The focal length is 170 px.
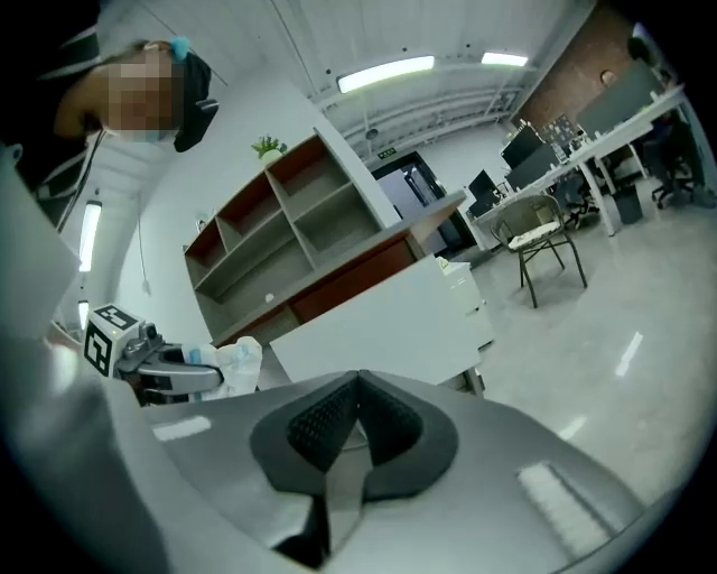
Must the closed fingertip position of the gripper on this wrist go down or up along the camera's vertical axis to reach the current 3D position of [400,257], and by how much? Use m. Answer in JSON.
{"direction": "up", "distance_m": 0.094}

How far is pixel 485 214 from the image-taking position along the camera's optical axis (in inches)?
91.22

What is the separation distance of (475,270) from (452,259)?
633mm

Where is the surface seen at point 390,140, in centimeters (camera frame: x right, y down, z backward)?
(62.8, -274.4, -261.3)

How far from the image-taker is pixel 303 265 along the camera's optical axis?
673 mm

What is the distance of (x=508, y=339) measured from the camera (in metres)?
0.783

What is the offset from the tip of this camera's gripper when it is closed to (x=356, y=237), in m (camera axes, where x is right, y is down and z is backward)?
(0.005, -0.238, -0.526)

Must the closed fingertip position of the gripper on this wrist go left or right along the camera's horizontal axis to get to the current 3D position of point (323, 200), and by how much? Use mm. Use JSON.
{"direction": "left", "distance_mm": 105}

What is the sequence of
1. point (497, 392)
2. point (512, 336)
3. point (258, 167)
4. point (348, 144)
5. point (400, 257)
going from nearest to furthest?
point (400, 257) < point (497, 392) < point (258, 167) < point (512, 336) < point (348, 144)

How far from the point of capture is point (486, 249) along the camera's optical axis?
9.270ft

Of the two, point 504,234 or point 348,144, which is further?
point 504,234

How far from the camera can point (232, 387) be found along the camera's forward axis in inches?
5.79

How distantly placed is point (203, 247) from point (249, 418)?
1019 mm

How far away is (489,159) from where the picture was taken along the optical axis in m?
2.602

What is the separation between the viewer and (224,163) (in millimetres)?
711

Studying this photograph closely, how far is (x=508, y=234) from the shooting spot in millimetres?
2685

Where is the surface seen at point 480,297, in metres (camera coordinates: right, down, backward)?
(0.671, 0.066, -0.810)

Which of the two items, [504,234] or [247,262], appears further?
[504,234]

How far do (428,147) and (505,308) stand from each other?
3552mm

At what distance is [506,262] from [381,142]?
295.4 centimetres

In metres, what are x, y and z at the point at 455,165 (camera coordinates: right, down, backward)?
(2.016, -2.471, -2.774)

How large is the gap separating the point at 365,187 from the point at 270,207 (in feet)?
1.408

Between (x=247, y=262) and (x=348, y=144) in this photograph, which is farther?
(x=348, y=144)

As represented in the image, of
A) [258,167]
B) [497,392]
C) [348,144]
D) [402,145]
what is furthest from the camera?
[402,145]

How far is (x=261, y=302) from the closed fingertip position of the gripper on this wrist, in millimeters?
741

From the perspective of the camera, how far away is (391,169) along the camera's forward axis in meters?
3.135

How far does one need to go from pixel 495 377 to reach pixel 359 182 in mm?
1069
